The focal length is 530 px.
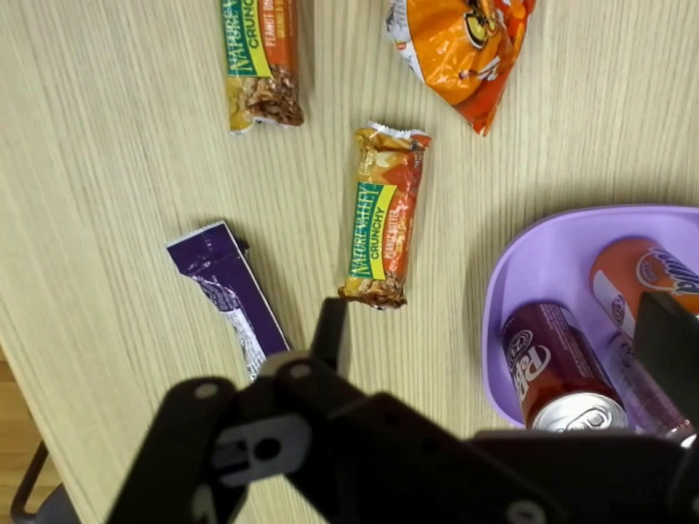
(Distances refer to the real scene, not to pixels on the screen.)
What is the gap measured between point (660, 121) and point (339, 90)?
0.205 m

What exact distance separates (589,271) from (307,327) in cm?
20.9

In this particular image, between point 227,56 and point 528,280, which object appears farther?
point 528,280

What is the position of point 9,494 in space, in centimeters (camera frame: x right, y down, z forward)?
(-98.3, 67.8, 163.9)

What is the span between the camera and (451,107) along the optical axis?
1.087 ft

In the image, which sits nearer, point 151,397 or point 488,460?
point 488,460

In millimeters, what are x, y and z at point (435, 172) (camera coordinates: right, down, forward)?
(57, -59, 349)

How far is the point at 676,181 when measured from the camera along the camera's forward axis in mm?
340

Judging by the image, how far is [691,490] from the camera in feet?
0.232

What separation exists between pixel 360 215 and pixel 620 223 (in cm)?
17.6

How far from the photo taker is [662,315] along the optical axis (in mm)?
140

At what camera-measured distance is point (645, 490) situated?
82 mm

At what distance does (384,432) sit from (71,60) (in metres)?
0.337

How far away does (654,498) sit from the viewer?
8.0 cm

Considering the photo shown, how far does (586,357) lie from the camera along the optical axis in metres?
0.317

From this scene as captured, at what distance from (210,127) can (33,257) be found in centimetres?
16.2

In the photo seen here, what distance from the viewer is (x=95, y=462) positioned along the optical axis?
0.466 m

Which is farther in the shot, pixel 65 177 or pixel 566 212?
pixel 65 177

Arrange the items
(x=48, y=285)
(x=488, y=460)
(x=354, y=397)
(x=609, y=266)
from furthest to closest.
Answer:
(x=48, y=285) → (x=609, y=266) → (x=354, y=397) → (x=488, y=460)

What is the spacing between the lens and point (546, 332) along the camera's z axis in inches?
13.47

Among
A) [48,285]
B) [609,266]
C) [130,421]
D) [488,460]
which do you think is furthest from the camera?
[130,421]

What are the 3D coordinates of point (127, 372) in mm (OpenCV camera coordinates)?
(-171, 86, 428)

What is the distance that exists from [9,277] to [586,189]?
406 millimetres
